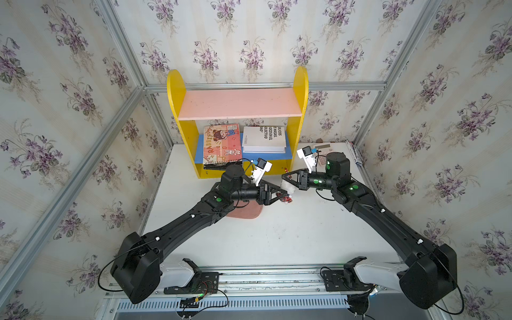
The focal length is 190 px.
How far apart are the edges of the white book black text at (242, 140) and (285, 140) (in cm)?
21.9
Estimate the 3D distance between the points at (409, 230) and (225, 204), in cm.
46.4
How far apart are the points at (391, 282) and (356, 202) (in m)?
0.22
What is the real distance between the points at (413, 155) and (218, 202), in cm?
86.5
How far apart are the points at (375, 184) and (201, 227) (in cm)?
100.5
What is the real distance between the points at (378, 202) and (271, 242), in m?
0.48
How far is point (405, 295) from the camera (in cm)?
45.1
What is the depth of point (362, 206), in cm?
52.5
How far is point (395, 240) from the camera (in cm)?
45.6
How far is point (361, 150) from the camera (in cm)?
124.9
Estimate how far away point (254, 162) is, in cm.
65.3
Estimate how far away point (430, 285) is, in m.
0.39
